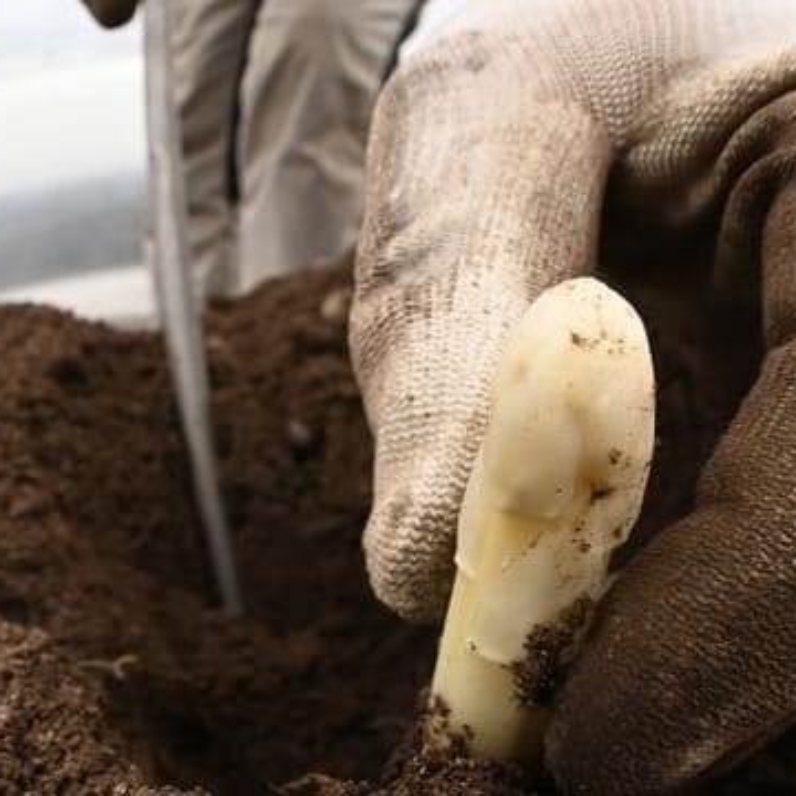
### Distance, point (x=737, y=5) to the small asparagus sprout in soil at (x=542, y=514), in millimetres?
142

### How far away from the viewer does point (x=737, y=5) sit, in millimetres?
418

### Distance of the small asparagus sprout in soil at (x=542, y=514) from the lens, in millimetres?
323

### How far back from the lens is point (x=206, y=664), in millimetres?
456

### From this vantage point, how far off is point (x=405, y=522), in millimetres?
356

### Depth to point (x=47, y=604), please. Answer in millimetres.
438

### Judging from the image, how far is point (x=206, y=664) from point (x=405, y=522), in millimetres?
116

